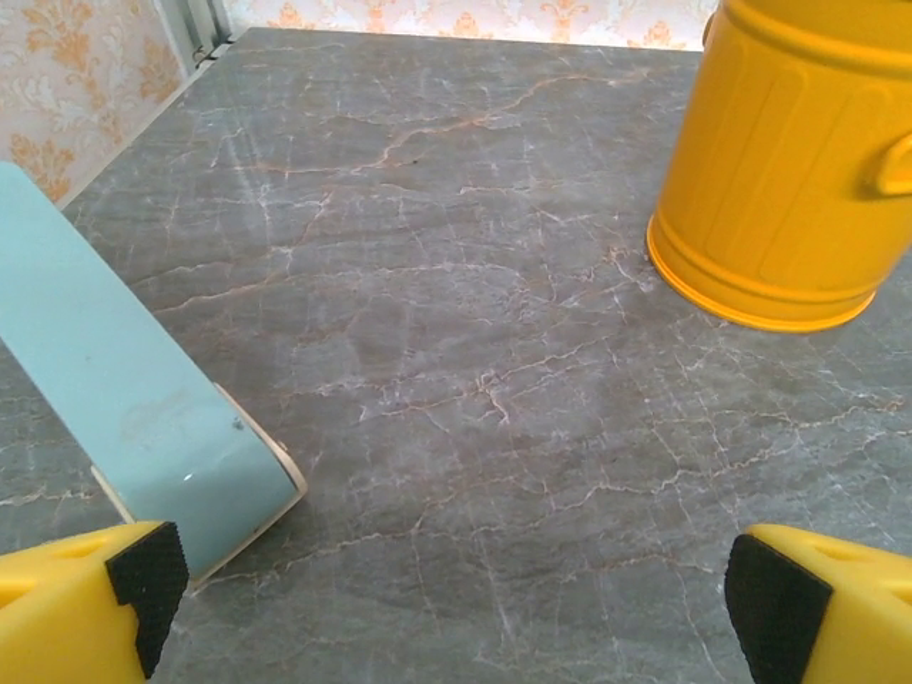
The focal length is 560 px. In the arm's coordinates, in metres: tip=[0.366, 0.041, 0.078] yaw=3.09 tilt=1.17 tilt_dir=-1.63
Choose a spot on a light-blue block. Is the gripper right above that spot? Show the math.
Light-blue block: pixel (175, 449)
Where the gripper would land: (456, 651)
Gap right in the picture ≈ -0.068 m
Gap up in the picture ≈ 0.033 m
Picture right, in the arm's axes = (cos(yaw), sin(yaw)) = (cos(3.09), sin(3.09)) = (-0.999, 0.052)
Picture up, in the arm's axes = (-sin(yaw), cos(yaw)) = (-0.052, -0.999)
Move = gap right × picture right + gap up × picture up = -0.068 × (-0.999, 0.052) + 0.033 × (-0.052, -0.999) = (0.066, -0.037) m
Target = tip + move = (0.366, 0.041) + (0.066, -0.037) = (0.432, 0.004) m
Distance to move = √(0.066² + (-0.037)²) = 0.076 m
Lined up (within 0.02 m)? 0.076 ≥ 0.02, so no
